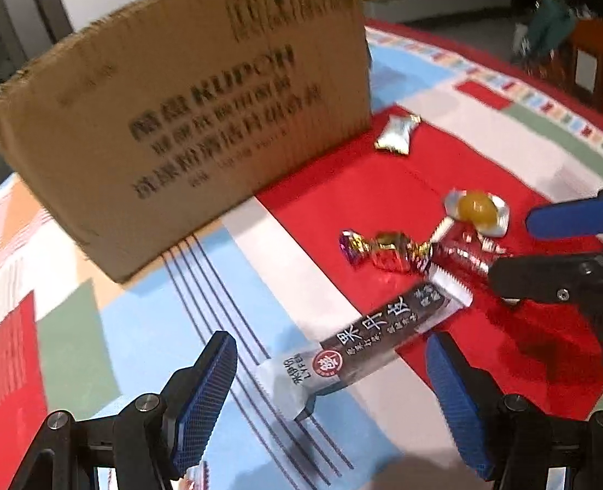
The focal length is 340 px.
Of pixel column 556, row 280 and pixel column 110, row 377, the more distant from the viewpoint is pixel column 110, row 377.
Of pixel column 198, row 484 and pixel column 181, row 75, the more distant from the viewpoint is pixel column 181, row 75.
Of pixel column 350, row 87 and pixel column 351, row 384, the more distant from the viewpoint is pixel column 350, row 87.
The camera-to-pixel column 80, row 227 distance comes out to 168 mm.
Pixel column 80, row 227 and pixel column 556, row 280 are 233 mm apart.
